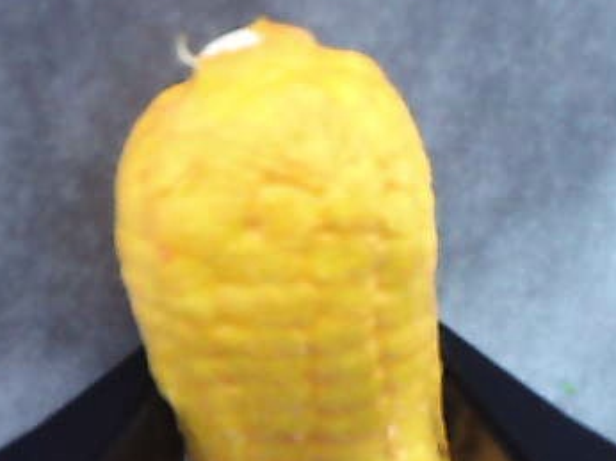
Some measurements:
**Question:** What's the camera's distance to the surface at (x=435, y=8)?
Options: 2.2in | 1.4in | 3.5in | 5.4in
**Answer:** 5.4in

**Question:** From where this photo was taken, how far away is the surface at (x=337, y=449)?
Options: 4.6in | 2.2in
**Answer:** 4.6in

**Question:** Measure the straight-line distance from the surface at (x=335, y=257) to the surface at (x=413, y=299).
**Answer:** 0.6in

